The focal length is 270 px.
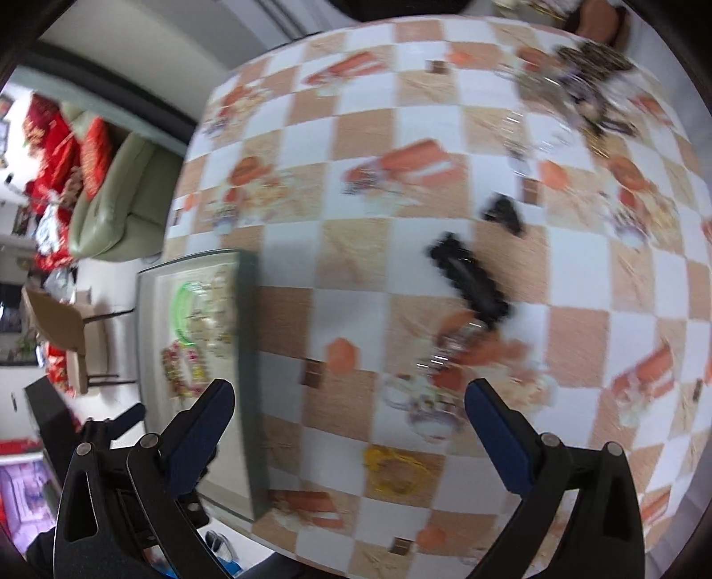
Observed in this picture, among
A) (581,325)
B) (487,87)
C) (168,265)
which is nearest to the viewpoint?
(581,325)

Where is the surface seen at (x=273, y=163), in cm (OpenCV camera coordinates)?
(-8.5, -15.8, 27.1)

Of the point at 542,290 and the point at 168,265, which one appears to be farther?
the point at 168,265

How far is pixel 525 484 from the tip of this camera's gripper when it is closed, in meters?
0.092

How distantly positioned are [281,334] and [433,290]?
0.468ft

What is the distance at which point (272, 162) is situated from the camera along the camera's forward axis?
0.272 meters

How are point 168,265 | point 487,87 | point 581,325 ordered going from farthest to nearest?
point 168,265 > point 487,87 > point 581,325

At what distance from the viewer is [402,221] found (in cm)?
21.8

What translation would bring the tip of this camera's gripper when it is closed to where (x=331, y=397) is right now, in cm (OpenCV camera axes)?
(-1.6, 4.4, 10.1)

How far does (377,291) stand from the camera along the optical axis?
22.2 cm

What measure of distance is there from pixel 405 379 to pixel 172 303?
303 millimetres

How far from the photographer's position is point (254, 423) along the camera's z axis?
0.243m

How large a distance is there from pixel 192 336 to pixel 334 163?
0.722ft

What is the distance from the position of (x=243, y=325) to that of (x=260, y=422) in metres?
0.103

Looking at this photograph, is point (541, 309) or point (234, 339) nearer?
point (541, 309)

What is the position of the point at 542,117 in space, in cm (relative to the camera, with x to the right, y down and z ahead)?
(19.0, -18.3, 17.0)

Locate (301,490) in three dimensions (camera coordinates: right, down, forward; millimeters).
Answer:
(-49, 194, 235)

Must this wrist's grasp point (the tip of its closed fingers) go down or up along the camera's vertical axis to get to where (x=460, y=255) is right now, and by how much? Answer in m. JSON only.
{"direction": "up", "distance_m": 0.073}

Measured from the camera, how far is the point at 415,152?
0.216 meters

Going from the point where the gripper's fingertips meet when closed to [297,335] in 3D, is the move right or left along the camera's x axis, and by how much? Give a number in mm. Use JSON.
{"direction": "left", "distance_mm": 47}

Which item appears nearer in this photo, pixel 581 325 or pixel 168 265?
pixel 581 325

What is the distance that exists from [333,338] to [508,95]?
303 millimetres

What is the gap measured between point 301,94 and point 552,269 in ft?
1.099

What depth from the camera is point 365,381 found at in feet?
0.723

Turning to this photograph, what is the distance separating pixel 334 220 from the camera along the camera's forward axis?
239 mm

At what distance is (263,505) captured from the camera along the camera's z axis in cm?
23.4

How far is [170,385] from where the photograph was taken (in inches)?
11.70
